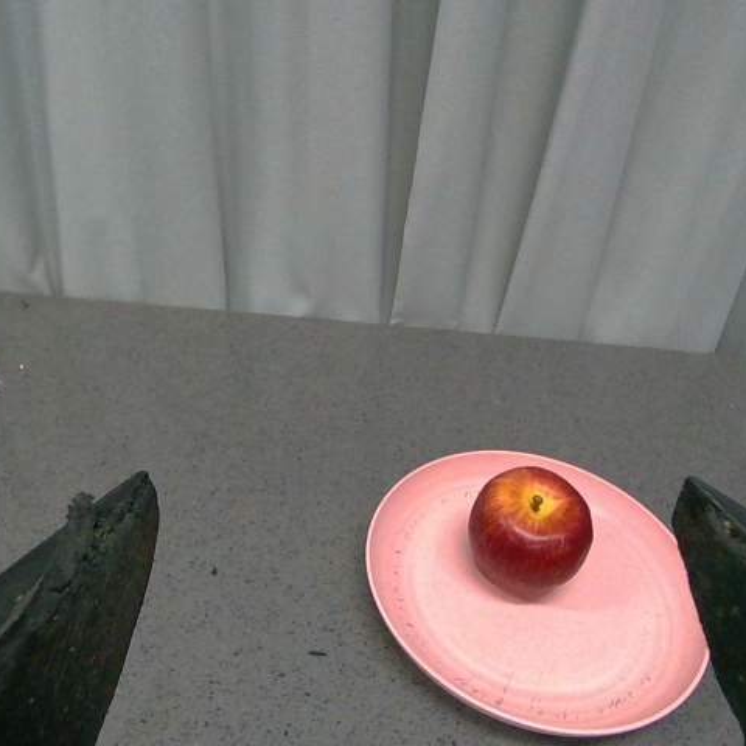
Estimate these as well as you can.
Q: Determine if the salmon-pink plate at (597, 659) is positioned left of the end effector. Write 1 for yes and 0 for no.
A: 0
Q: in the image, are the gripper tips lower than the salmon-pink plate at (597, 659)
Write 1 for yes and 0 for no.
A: 0
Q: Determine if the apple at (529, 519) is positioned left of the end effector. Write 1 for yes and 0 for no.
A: 0
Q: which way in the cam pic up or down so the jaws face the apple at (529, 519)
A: down
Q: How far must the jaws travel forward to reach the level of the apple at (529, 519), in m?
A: 0.218
